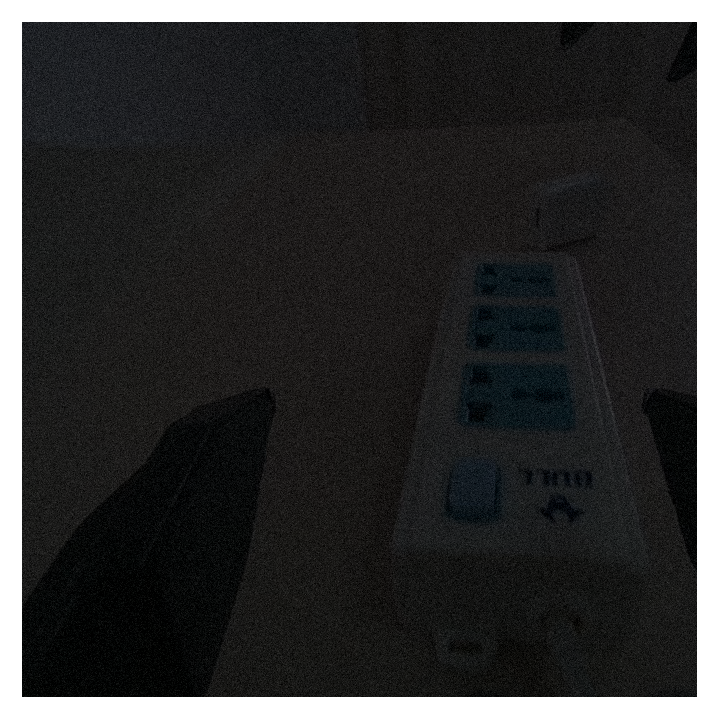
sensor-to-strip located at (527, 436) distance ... 0.147 metres.
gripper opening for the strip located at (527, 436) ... 0.054 metres.
